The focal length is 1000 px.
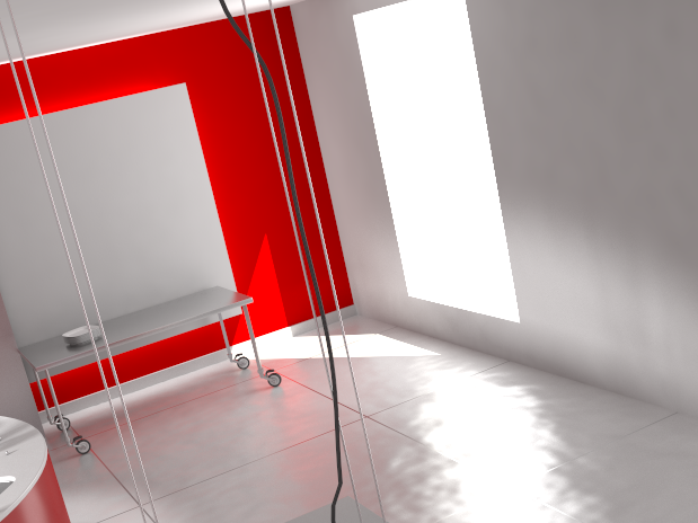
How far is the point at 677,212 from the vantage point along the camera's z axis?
195 inches

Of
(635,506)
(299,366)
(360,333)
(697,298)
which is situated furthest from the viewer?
(360,333)

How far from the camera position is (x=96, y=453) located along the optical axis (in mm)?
6563

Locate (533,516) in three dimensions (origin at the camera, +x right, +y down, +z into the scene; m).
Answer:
(0.85, 1.17, 4.55)

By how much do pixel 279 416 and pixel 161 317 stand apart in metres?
1.16

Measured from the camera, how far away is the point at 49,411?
7075 mm

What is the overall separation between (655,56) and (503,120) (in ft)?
4.28

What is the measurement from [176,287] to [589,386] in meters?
3.21

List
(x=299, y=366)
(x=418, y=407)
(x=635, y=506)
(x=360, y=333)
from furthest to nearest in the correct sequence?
(x=360, y=333) > (x=299, y=366) > (x=418, y=407) > (x=635, y=506)

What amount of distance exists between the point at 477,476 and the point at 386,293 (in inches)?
121

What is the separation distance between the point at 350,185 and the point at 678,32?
371 cm

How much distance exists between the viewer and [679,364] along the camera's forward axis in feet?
17.2

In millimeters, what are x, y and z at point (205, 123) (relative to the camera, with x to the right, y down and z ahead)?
(-1116, -1073, 7845)

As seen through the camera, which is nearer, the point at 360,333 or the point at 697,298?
the point at 697,298

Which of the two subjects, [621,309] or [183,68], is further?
[183,68]

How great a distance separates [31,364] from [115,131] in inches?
71.2

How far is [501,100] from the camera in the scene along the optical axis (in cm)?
597

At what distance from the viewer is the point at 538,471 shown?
499cm

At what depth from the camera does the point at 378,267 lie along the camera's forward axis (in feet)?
26.2

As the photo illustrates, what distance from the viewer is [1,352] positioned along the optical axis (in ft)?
22.7

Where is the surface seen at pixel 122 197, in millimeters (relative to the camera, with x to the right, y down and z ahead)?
(-1652, -463, 7293)

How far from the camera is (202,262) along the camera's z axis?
7.62 meters

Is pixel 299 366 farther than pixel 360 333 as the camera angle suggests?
No
